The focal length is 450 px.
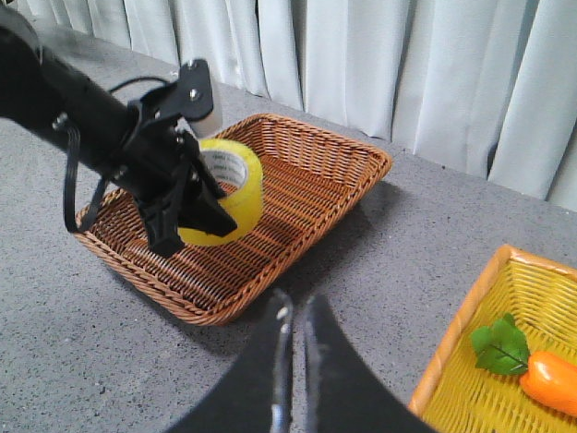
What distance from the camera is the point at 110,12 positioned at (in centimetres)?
107.5

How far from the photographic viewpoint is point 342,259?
1.753 feet

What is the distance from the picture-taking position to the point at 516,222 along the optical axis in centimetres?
57.4

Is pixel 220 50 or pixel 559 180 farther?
pixel 220 50

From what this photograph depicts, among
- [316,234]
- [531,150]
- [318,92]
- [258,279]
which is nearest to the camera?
[258,279]

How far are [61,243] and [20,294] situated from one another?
83mm

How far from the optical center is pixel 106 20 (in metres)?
1.103

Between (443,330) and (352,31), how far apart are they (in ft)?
1.427

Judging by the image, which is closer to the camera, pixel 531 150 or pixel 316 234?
pixel 316 234

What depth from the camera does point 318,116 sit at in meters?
0.807

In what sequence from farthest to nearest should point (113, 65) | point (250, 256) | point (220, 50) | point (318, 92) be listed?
point (113, 65) → point (220, 50) → point (318, 92) → point (250, 256)

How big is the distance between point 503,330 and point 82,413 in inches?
14.53

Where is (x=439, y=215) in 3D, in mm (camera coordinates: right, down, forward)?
(197, -1, 589)

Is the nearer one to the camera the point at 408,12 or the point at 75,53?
the point at 408,12

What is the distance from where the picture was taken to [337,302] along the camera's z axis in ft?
1.598

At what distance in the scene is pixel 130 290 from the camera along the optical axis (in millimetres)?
512

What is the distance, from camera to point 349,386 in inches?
2.92

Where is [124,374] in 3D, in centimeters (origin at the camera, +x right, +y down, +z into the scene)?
(-15.4, 14.8, 43.3)

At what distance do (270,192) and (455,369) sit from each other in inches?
13.21

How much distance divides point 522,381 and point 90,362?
15.42 inches

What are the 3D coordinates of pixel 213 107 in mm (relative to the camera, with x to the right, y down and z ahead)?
(-54, -79, 326)

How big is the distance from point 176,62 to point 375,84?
522 mm

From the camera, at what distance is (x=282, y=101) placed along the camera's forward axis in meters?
0.844
